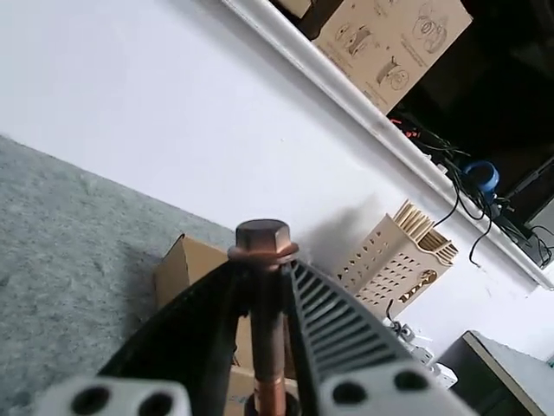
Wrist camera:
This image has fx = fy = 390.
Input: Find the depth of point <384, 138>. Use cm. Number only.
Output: 57.2
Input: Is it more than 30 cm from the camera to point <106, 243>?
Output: Yes.
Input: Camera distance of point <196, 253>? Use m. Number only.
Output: 0.377
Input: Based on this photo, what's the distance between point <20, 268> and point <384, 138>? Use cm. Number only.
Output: 47.3
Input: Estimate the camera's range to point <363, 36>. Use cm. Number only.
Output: 51.2
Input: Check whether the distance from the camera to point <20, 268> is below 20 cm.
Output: No.
